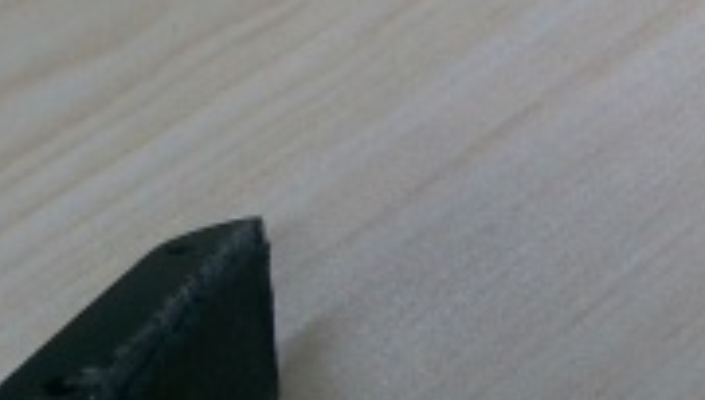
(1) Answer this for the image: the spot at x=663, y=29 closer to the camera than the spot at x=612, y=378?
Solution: No
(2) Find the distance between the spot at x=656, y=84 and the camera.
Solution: About 12.4 centimeters from the camera.
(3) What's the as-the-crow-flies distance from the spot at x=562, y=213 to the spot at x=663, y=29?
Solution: The distance is about 3.7 centimeters.
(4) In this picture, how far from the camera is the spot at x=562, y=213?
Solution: About 11.7 centimeters from the camera.
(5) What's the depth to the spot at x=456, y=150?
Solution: It's about 12.5 centimeters away.
